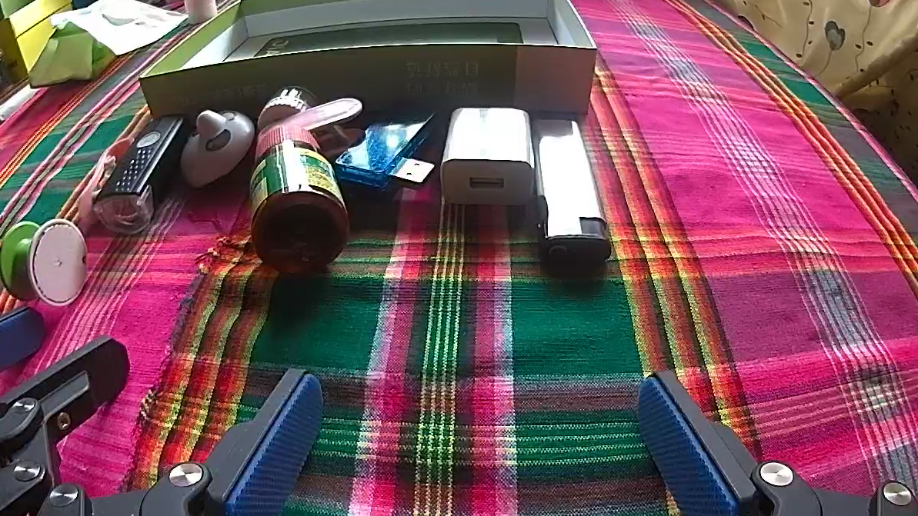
**How wide is the white charger where the fingers would close on it? (in cm) Digits only.**
3.1

**Could you work out the distance between the white charger at (489, 148) and the green cardboard box at (527, 61)? (in cm) Digits only.**
6.4

**Please tell me whether the green cardboard box at (527, 61) or the white charger is farther from the camera.**
green cardboard box

